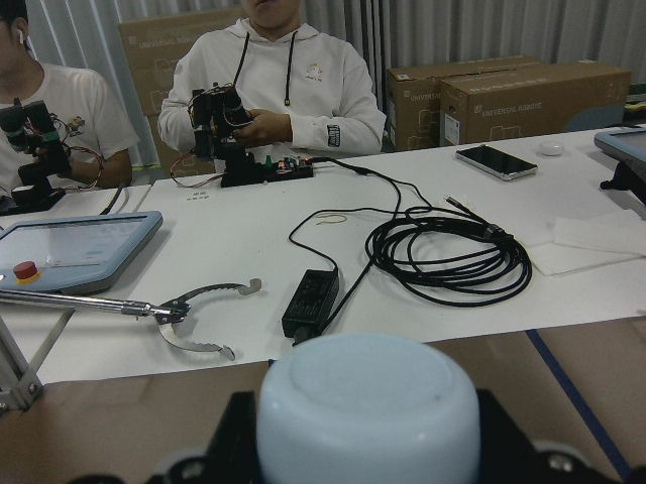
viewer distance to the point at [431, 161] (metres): 0.99
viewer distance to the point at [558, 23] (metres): 3.03
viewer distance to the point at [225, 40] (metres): 1.28
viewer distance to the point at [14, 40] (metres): 1.16
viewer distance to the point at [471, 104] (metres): 2.38
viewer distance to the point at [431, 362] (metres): 0.14
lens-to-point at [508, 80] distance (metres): 2.52
